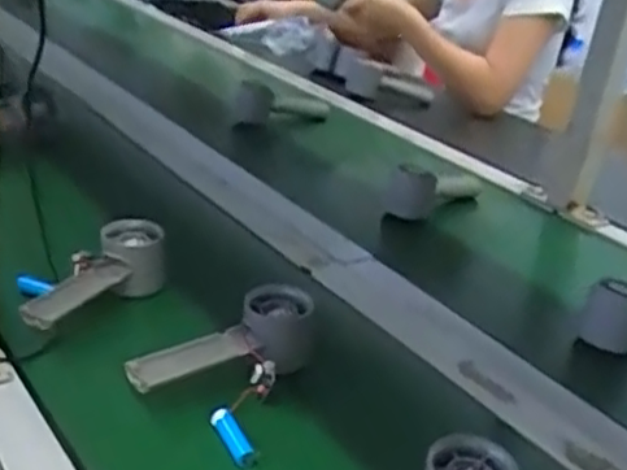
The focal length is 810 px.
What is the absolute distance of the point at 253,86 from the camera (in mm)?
1145

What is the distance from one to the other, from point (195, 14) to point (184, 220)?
3.457 ft

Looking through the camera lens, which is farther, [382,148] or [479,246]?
[382,148]

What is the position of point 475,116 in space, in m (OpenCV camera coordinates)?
(0.278, -0.203, 1.394)

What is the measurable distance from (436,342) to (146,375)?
0.26 metres

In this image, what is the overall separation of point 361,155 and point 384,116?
8.5cm

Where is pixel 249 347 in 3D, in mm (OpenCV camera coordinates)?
(-50, 89, 641)

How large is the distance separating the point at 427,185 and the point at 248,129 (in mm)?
310

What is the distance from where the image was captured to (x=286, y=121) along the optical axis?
3.957 feet

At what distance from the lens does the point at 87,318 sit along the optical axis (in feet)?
2.20

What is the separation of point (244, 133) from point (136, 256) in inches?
17.94

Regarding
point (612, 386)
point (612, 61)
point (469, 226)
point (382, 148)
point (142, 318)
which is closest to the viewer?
point (142, 318)

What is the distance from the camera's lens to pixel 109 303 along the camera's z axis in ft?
2.27

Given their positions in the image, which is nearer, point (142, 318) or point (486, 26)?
point (142, 318)

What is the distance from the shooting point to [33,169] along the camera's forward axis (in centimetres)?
92.1

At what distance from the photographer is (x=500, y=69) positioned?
1391 mm

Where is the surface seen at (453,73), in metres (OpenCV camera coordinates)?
(0.238, -0.275, 1.386)

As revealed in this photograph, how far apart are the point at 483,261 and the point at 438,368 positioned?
433 millimetres

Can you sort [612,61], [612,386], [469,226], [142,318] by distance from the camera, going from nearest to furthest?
[142,318] < [612,386] < [612,61] < [469,226]

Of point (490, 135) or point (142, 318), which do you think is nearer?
point (142, 318)

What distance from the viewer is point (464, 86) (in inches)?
55.30

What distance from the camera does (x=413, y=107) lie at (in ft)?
4.49

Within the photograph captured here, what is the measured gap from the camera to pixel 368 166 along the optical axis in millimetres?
1341
